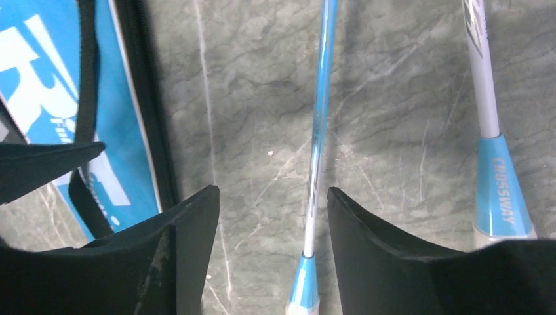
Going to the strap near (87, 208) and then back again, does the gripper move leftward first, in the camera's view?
Yes.
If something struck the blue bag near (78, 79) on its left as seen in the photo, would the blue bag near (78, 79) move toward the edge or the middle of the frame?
The middle.
